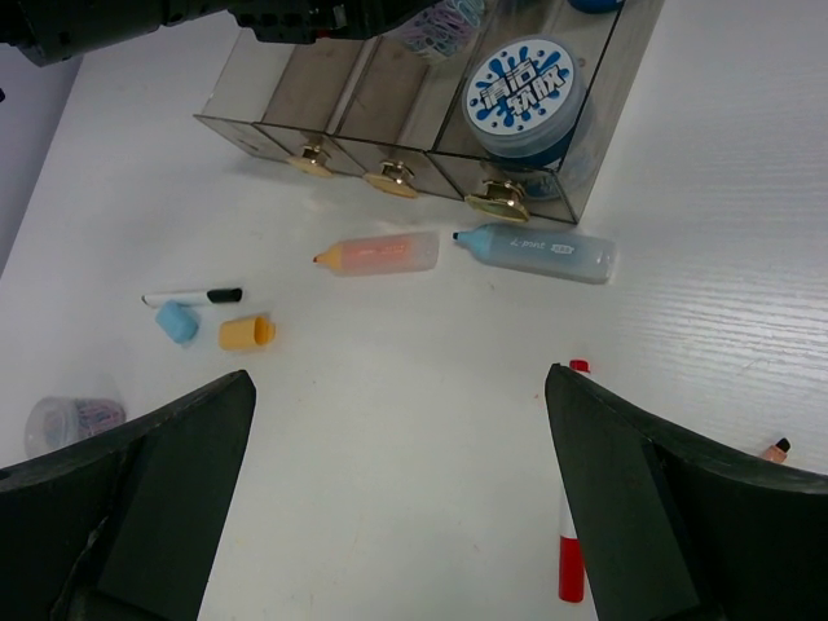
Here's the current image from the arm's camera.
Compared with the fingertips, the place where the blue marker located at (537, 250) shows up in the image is higher.
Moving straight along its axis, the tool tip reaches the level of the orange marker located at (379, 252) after 183mm.
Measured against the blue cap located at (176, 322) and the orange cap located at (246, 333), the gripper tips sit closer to the orange cap.
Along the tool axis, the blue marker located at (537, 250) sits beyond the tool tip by 143mm.
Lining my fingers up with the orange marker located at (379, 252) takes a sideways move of 19mm to the left.
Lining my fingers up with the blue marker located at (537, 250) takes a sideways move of 78mm to the right.
